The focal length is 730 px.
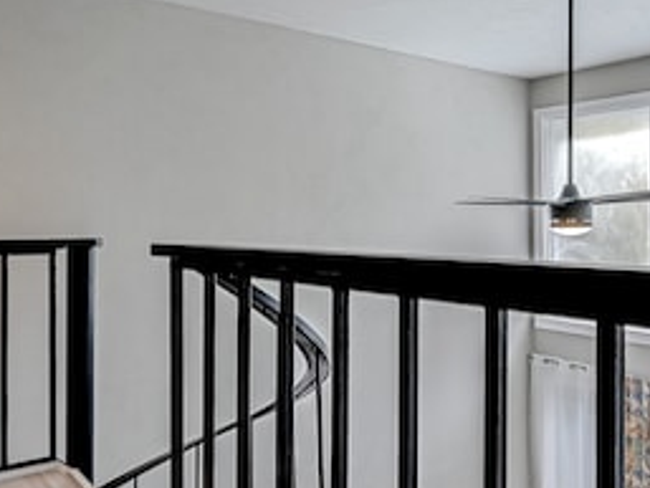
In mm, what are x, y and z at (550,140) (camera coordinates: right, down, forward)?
(1832, -876, 6016)

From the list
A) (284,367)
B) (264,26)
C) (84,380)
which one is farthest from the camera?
(264,26)

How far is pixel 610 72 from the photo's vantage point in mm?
5503

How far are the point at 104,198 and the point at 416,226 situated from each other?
243cm

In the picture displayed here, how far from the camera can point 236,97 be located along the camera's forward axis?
4.26 metres

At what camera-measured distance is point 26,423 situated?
136 inches

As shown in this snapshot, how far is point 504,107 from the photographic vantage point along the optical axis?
5910 millimetres

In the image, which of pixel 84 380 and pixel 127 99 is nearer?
pixel 84 380

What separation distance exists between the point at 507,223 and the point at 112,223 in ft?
11.2

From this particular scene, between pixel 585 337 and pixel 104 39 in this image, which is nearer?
pixel 104 39

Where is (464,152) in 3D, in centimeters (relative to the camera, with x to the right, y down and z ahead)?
(106, -72, 562)

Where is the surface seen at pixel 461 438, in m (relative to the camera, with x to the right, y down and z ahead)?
(0.99, 1.40, 5.60)

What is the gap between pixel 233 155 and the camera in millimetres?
4259

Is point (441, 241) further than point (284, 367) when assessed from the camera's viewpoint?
Yes

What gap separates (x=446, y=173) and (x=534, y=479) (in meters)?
2.43

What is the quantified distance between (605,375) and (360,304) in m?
4.09

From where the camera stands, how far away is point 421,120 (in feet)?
17.4

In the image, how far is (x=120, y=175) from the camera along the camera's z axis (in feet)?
12.4

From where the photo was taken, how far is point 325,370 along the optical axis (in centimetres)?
341

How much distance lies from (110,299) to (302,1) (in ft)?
6.30

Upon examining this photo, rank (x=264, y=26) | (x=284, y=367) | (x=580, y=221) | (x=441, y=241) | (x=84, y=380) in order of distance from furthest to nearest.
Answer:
(x=441, y=241), (x=264, y=26), (x=580, y=221), (x=84, y=380), (x=284, y=367)

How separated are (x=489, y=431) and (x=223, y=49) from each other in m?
3.57

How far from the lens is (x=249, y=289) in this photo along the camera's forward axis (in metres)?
1.50
